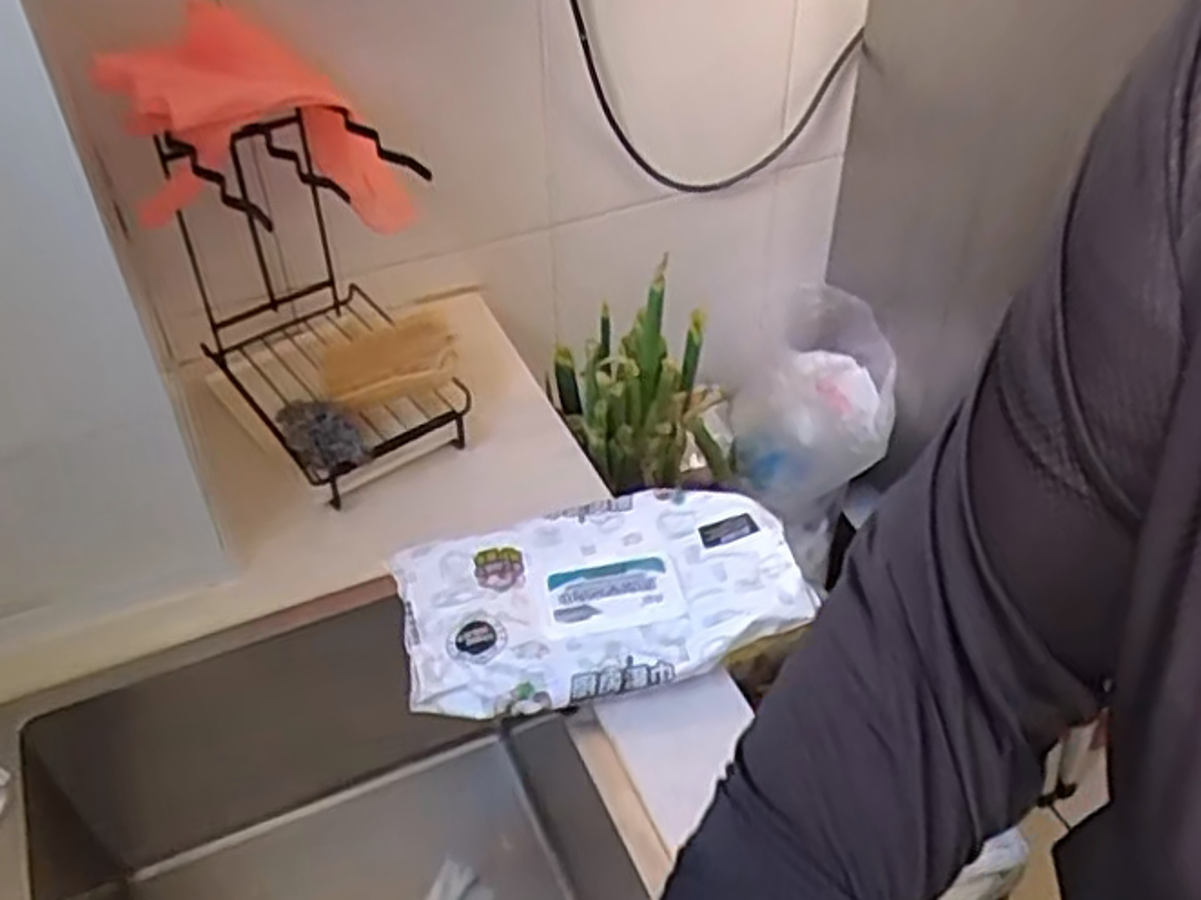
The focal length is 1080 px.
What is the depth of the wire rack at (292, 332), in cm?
80.0
